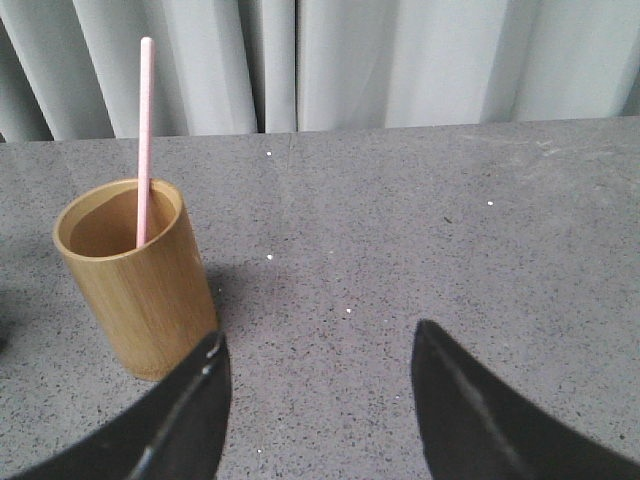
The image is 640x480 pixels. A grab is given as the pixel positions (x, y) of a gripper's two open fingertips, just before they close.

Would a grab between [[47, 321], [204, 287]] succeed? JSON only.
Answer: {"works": false, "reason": "slips"}

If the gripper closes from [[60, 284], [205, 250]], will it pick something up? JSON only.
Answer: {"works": true}

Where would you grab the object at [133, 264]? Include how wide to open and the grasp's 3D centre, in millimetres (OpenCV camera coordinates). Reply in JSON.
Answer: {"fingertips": [[57, 271], [201, 246]], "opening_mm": 90, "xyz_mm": [-120, 19, 320]}

